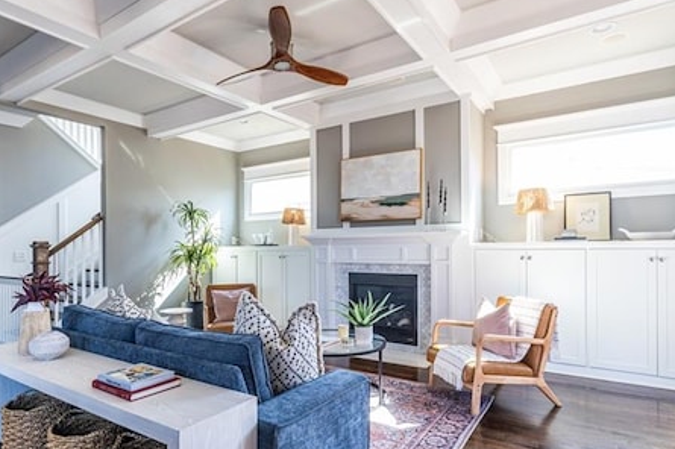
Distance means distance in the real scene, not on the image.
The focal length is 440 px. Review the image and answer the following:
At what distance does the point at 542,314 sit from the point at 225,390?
2.50 m

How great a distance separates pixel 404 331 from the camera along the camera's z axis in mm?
4981

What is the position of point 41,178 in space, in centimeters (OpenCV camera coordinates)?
(-380, -58, 544)

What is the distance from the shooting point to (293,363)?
6.91ft

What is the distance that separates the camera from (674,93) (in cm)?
417

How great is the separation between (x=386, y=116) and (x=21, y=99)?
3.82m

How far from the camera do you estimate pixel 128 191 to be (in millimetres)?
5607

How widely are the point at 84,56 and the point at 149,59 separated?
1.64ft

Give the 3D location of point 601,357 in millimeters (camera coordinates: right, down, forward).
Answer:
(2317, 1182, 3918)

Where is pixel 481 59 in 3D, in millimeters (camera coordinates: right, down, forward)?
(1332, -1524, 4272)

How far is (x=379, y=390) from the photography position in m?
3.29

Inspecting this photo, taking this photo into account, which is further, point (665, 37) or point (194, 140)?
point (194, 140)

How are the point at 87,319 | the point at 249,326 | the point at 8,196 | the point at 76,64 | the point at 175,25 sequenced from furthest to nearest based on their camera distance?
the point at 8,196 → the point at 76,64 → the point at 175,25 → the point at 87,319 → the point at 249,326

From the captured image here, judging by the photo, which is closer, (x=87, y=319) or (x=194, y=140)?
(x=87, y=319)

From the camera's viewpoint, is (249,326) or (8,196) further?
(8,196)

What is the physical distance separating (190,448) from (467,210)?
3.79 metres

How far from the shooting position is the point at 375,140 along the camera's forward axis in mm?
5216

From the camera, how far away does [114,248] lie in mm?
5390

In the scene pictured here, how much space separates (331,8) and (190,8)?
41.6 inches

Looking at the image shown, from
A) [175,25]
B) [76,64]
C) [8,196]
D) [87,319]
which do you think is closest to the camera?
[87,319]

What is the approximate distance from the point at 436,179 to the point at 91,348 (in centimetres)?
367

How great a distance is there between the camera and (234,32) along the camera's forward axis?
371 centimetres

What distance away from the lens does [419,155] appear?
4861mm
